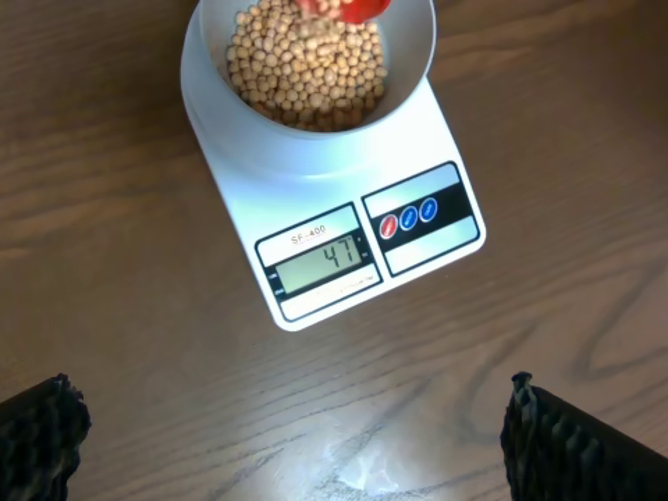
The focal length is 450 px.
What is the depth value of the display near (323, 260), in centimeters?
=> 28.5 cm.
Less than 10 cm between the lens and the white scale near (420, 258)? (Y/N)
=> N.
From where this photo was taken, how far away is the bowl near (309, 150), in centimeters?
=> 25.6 cm.
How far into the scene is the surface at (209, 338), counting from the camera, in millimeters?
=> 286 mm.
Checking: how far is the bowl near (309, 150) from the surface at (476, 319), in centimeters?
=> 16.5 cm.
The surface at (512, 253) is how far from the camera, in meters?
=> 0.328 m.
